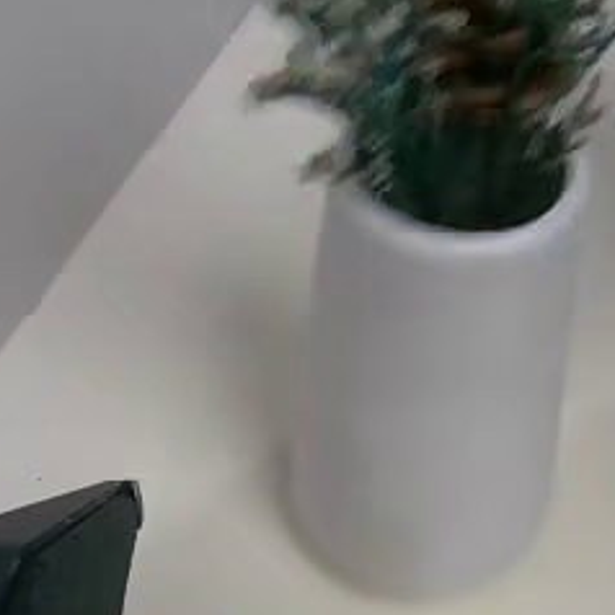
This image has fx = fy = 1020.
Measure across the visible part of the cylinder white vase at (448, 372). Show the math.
Actual size: about 6.7 cm
Endpoints: (305, 355), (562, 386)
Size in the image = sqrt((562 - 305)^2 + (386 - 355)^2) = 259 px
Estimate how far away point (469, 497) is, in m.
0.269
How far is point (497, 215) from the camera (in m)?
0.215
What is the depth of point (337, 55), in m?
0.191
